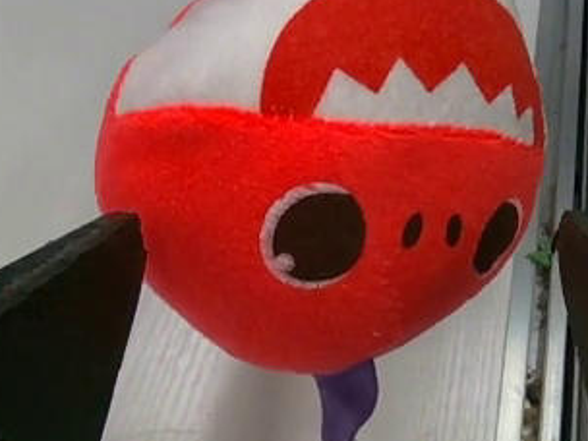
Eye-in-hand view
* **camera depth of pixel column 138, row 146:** 16.1 cm
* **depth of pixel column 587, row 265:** 12.8 cm
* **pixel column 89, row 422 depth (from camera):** 13.1 cm
